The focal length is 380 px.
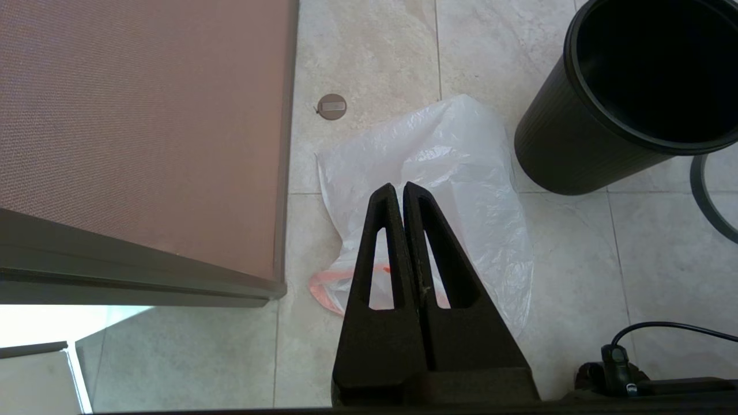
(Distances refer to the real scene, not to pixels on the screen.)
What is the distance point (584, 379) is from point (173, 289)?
1.880 ft

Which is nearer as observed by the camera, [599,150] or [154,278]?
[154,278]

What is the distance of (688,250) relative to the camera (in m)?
0.680

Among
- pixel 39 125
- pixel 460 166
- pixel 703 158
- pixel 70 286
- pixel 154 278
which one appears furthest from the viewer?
pixel 703 158

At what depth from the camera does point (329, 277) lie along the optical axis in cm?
59.5

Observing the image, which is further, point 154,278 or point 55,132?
point 154,278

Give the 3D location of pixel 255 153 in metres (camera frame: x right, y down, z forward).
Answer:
(-0.156, -0.088, 0.536)

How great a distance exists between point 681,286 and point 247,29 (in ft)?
2.722

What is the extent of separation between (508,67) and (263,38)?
0.516m

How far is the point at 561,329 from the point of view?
25.76 inches

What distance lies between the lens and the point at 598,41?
591 millimetres

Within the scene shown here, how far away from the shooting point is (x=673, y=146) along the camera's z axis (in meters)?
0.429

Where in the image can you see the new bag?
(439,191)

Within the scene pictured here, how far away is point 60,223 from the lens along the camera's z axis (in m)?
0.190

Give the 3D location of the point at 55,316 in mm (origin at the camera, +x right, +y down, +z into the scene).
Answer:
(-533, 174, 653)

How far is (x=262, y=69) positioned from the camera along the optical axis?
0.579m

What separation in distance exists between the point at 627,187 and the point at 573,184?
0.159 meters

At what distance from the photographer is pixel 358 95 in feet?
2.570
